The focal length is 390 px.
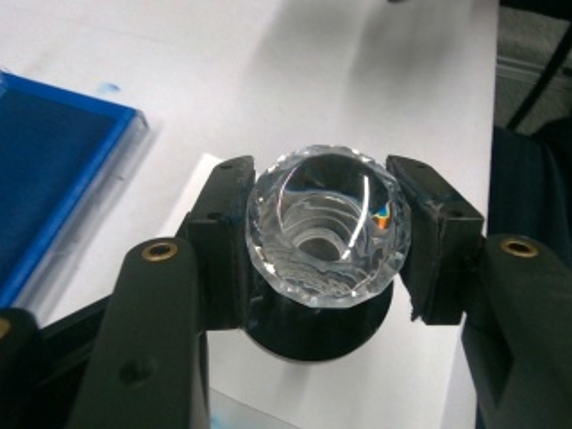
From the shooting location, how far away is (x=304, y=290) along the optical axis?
8.9 cm

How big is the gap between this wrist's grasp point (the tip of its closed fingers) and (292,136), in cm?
12.1

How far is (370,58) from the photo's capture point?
9.89 inches

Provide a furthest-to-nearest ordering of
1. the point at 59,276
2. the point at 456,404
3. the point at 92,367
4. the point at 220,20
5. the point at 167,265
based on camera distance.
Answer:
1. the point at 220,20
2. the point at 59,276
3. the point at 456,404
4. the point at 167,265
5. the point at 92,367

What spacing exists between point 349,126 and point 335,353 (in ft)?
0.489

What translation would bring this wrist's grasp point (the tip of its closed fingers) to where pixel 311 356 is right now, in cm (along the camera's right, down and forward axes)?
(-0.1, 4.5, 0.3)

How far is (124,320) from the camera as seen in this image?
6.1cm

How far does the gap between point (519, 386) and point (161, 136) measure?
0.206 m

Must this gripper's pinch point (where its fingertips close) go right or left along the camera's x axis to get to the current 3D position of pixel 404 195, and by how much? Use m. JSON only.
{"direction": "right", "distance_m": 0.020}

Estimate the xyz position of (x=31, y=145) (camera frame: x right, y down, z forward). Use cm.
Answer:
(-12.8, -3.5, 19.9)

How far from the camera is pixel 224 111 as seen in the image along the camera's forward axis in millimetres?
229

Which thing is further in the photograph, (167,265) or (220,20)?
(220,20)

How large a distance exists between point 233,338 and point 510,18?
1.549 m

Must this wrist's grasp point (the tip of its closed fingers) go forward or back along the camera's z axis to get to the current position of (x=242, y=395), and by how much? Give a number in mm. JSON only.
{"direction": "forward", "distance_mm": 54}

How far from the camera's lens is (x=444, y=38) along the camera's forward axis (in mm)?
262

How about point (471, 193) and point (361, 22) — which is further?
point (361, 22)

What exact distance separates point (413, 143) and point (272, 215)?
15.1 centimetres

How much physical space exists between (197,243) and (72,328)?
27mm

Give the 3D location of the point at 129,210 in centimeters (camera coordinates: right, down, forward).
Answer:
(-7.9, -0.2, 20.0)

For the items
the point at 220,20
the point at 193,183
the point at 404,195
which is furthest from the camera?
the point at 220,20

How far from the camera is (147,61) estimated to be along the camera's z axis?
0.246 metres

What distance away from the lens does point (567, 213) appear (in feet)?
0.913

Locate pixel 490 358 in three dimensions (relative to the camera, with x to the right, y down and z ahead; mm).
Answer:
(38, 27, 70)

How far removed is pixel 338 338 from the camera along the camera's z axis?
0.366 ft

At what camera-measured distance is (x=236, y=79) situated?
0.241 metres

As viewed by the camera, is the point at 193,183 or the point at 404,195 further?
the point at 193,183
